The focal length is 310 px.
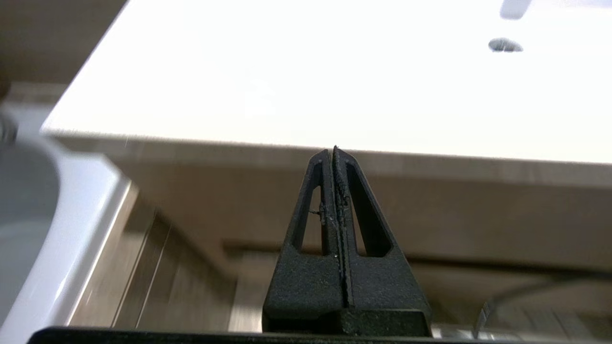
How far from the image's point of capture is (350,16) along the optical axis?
0.352 metres

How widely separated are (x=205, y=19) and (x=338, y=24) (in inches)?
5.99

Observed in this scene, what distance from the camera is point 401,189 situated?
0.923ft

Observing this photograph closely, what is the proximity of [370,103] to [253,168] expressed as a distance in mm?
122

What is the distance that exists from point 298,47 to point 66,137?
0.236 m

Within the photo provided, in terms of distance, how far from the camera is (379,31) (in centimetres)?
33.5

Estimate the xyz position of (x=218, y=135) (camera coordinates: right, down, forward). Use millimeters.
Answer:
(-76, -35, 266)

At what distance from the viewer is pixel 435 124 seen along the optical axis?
0.260m

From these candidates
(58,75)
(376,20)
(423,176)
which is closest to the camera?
(423,176)

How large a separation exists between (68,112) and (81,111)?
0.012 m

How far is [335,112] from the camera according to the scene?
0.272 m

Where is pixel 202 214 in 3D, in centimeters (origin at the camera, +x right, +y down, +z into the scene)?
(-12.7, 4.7, 38.1)

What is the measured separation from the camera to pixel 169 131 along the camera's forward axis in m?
0.271

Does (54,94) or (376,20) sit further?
(54,94)

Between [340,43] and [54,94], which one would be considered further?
[54,94]

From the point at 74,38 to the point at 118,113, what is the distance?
38.1cm

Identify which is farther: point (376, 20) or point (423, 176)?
point (376, 20)

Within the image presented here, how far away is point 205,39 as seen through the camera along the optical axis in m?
0.336

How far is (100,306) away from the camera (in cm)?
42.9

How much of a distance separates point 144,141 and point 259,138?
4.05 inches

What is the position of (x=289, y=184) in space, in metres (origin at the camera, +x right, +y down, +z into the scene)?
(-0.016, 0.008, 0.304)

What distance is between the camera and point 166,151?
280mm

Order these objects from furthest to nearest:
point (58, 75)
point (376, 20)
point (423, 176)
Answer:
point (58, 75)
point (376, 20)
point (423, 176)
